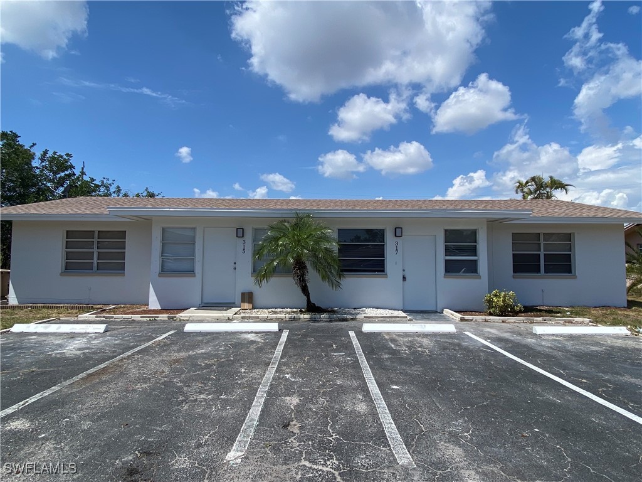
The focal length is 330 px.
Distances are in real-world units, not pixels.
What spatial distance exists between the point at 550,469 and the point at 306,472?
206cm

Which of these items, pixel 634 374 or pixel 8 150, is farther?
pixel 8 150

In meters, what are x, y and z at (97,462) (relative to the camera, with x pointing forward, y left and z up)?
(2.87, 1.93, -1.91)

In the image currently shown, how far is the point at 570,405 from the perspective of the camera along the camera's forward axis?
13.3 ft

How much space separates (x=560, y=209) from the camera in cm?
1224

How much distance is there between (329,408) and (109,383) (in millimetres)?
3123

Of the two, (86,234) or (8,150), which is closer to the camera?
(86,234)

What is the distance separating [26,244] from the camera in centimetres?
1137

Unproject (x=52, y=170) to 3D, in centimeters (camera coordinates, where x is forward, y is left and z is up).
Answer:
(2228, 1798, 473)

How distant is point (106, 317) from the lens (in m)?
9.07

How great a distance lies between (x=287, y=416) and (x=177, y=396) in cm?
152

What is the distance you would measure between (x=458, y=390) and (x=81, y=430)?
440 centimetres

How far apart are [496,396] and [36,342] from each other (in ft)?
27.2

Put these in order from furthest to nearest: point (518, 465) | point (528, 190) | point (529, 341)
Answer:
point (528, 190) → point (529, 341) → point (518, 465)

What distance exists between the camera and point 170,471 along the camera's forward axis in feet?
9.05

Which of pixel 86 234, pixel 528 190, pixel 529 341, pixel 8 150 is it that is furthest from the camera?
pixel 528 190

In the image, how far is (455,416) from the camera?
12.3ft

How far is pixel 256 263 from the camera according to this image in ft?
34.8

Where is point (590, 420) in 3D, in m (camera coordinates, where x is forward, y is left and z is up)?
(3.69, -3.00, -1.99)

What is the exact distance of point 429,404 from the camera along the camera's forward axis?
13.2 ft

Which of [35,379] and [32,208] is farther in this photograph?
[32,208]

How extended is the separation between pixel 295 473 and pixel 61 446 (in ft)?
7.34

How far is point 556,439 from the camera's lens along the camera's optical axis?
3.29 meters
